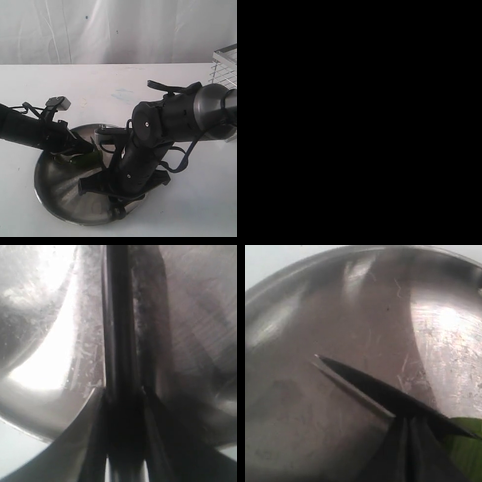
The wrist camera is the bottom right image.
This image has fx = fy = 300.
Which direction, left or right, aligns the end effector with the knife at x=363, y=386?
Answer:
Going by the photo, left.
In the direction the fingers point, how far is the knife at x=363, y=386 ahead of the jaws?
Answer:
About 0.020 m, forward only.
